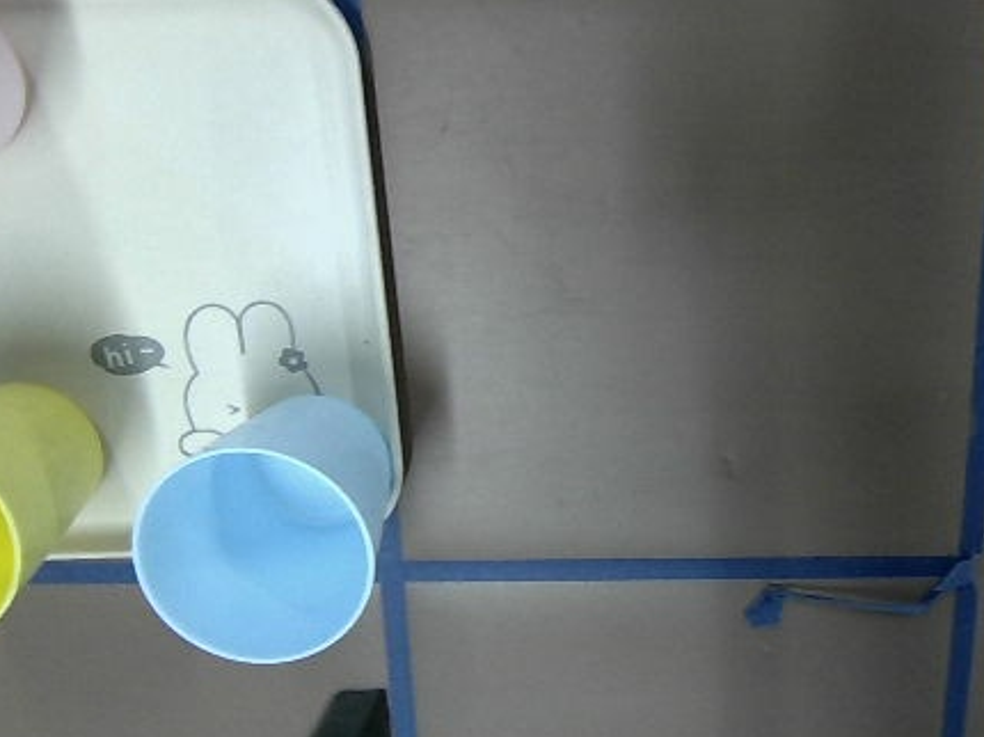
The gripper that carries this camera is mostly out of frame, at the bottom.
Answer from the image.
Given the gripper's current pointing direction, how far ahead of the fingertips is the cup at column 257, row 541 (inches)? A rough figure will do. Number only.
9
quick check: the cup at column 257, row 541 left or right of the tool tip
left
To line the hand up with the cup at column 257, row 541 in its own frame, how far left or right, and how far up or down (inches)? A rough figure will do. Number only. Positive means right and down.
-6, 2
